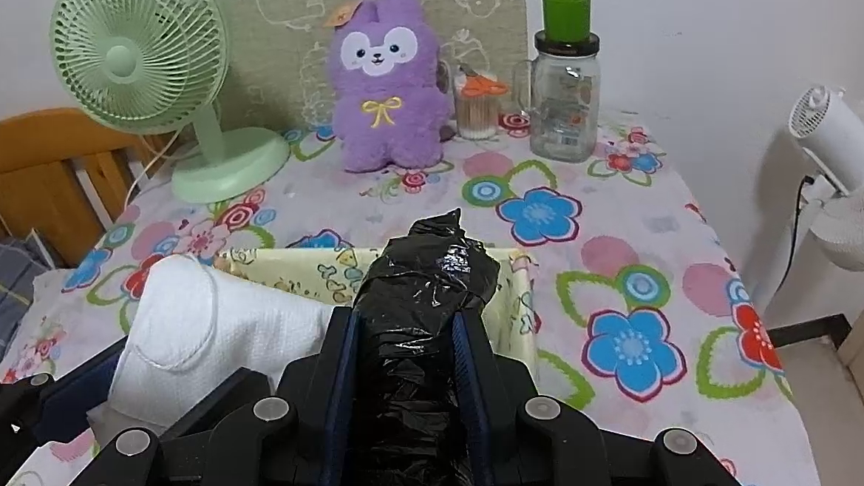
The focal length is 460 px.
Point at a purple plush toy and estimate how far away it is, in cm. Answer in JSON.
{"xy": [393, 109], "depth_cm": 49.6}
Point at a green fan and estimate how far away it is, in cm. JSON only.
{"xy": [139, 29], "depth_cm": 36.2}
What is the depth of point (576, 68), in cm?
43.5
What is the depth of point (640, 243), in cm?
37.4
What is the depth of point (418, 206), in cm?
46.6
